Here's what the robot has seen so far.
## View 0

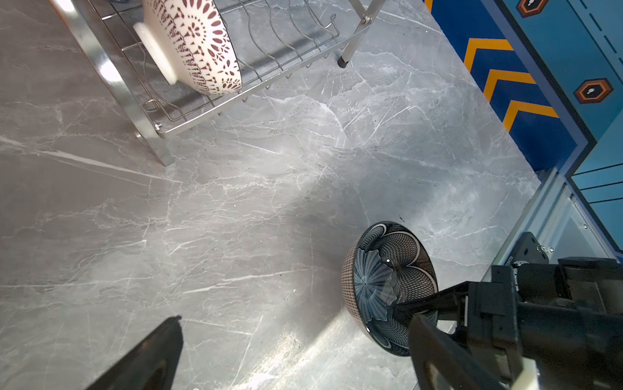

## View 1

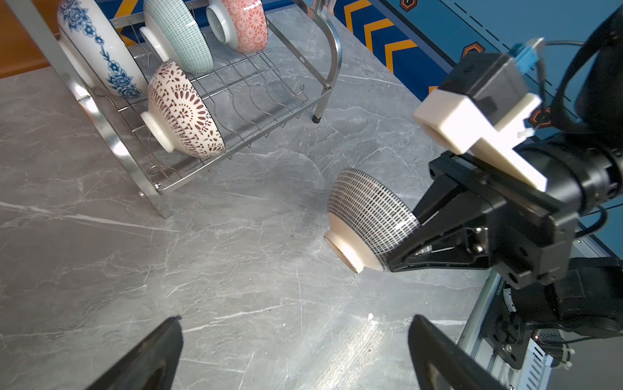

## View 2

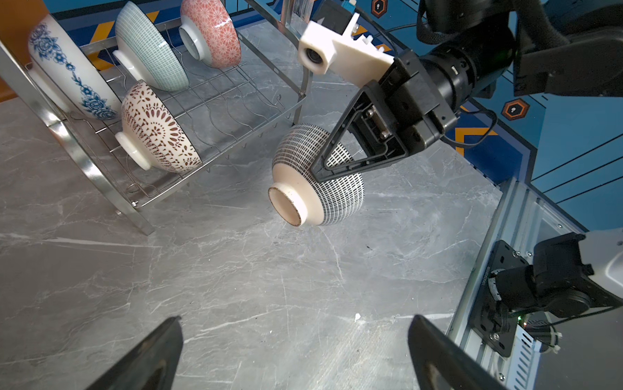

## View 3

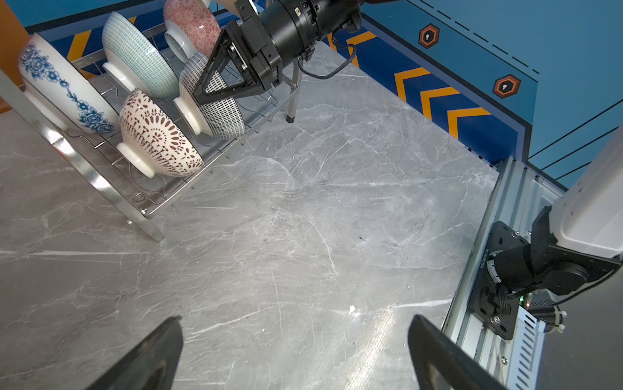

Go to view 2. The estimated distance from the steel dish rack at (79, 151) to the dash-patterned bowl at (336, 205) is 0.240 m.
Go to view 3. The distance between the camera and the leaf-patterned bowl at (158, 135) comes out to 0.247 m.
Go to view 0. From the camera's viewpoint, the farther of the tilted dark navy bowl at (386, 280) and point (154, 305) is the tilted dark navy bowl at (386, 280).
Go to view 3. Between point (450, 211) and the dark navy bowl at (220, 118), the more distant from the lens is point (450, 211).
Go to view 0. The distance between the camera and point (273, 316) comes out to 0.272 m.
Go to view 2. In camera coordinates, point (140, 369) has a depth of 0.064 m.
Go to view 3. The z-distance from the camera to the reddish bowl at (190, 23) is 0.325 m.
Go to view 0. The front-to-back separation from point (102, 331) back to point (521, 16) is 0.289 m.
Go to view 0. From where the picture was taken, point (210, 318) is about 0.247 m away.
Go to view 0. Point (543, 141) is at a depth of 0.576 m.
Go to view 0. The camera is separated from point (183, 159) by 0.270 m.
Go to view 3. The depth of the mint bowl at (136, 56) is 0.290 m.
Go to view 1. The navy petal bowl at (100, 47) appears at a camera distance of 0.235 m.
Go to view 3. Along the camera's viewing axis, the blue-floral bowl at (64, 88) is 0.235 m out.
